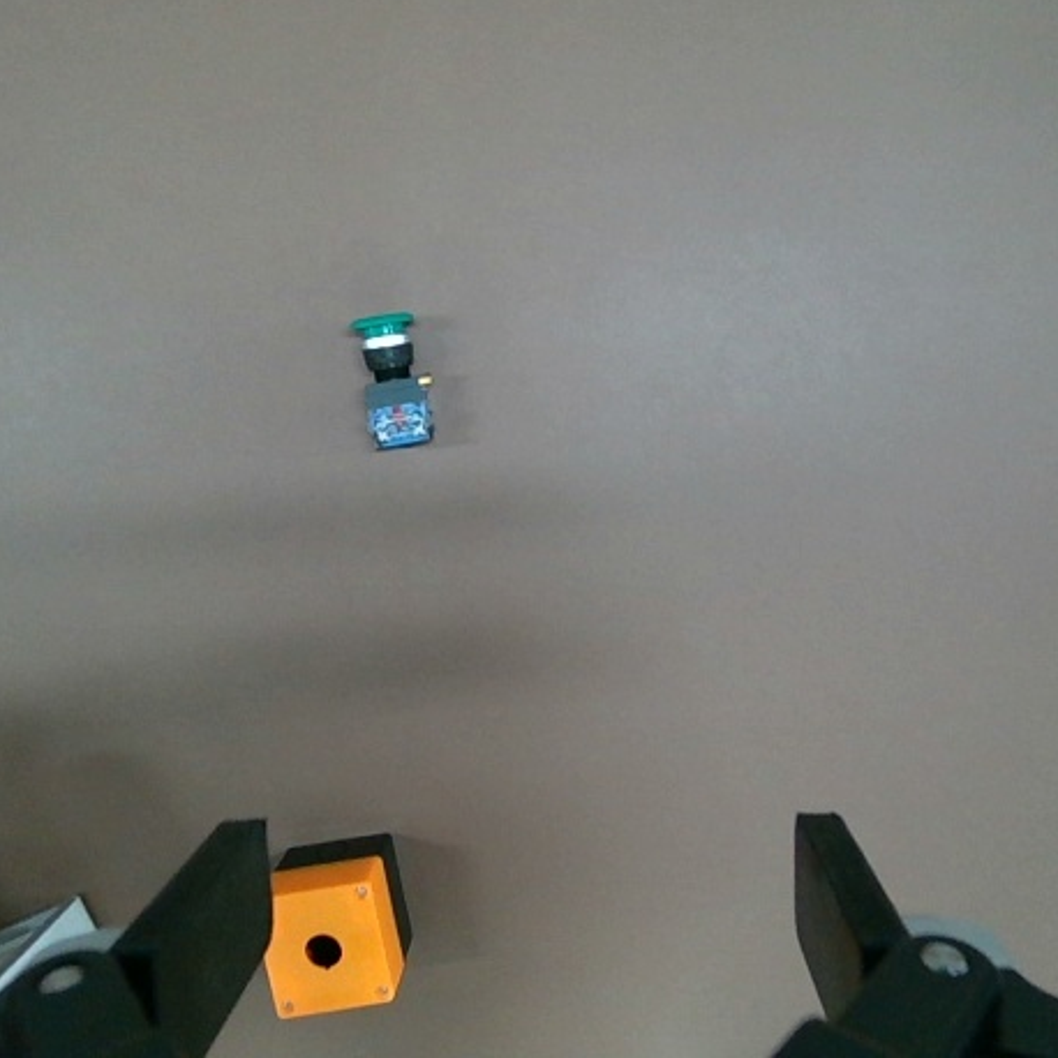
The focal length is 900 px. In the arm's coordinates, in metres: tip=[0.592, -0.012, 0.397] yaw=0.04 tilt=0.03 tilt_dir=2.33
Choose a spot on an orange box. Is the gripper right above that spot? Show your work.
Orange box: at (343, 932)
Spot straight below the gripper: (579, 540)
Error right in the image ≈ -0.144 m
Error up in the image ≈ -0.227 m
Image right, in the arm's axes = (cos(yaw), sin(yaw)) = (cos(0.04), sin(0.04)) = (0.999, 0.040)
Image up, in the arm's axes = (-sin(yaw), cos(yaw)) = (-0.040, 0.999)
Move = error right × image right + error up × image up = -0.144 × (0.999, 0.040) + (-0.227) × (-0.040, 0.999) = (-0.135, -0.233) m
Target = tip + move = (0.592, -0.012) + (-0.135, -0.233) = (0.457, -0.245) m
Distance to move = √((-0.135)² + (-0.233)²) = 0.269 m
Lined up (within 0.02 m)? 0.269 ≥ 0.02, so no
